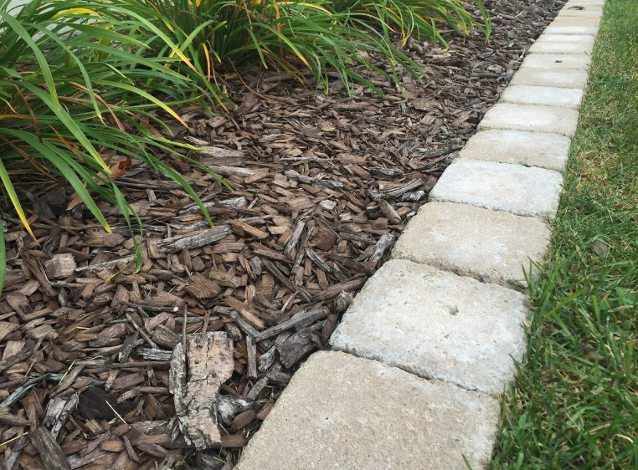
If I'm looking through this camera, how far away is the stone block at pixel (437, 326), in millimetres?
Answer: Roughly 666 mm.
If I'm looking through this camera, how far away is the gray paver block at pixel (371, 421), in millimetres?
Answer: Roughly 585 mm.
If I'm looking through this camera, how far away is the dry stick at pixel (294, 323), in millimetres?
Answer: Roughly 693 mm.
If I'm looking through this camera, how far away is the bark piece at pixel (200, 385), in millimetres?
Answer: Roughly 626 mm.
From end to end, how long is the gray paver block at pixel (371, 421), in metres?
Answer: Best guess, 0.175 m.
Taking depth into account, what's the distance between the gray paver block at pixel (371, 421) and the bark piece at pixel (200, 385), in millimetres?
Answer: ~142 mm
